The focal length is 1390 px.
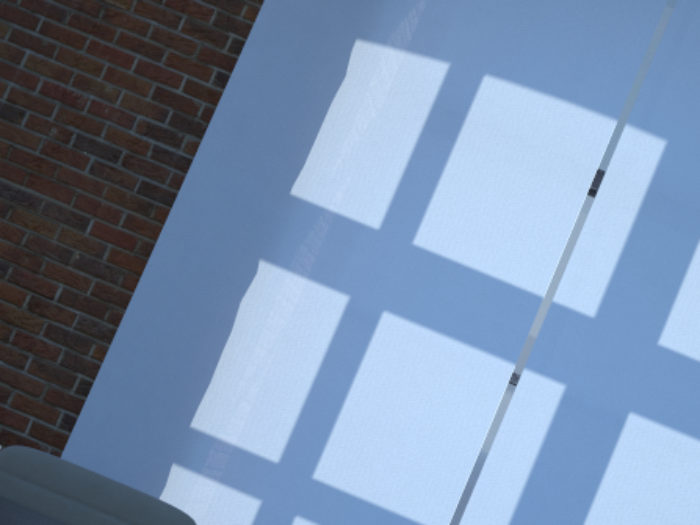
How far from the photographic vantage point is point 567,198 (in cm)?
476

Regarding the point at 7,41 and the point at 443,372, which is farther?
the point at 7,41

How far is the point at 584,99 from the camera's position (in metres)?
4.82

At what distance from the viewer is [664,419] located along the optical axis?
4584mm

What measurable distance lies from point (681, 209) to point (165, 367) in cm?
185

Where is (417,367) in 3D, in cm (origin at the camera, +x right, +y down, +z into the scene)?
(23, 36, 472)

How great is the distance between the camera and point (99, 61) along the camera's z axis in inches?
202

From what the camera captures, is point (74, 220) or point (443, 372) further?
point (74, 220)

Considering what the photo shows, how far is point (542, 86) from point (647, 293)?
0.81 metres

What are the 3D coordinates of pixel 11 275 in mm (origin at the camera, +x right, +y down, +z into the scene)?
(-1178, 51, 5036)

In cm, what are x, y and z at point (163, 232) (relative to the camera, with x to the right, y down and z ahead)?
(-64, -10, 492)

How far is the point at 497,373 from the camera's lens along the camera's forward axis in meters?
4.69

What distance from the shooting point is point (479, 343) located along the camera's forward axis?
15.5 feet

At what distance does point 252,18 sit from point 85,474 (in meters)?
2.25

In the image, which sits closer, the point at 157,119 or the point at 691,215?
the point at 691,215

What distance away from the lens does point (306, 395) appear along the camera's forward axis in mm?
4749

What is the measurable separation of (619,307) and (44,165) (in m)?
2.09

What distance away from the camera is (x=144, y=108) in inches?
200

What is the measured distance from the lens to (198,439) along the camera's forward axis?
477 cm

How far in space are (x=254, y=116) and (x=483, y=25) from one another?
0.86 meters

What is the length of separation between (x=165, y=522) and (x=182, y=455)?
148 cm
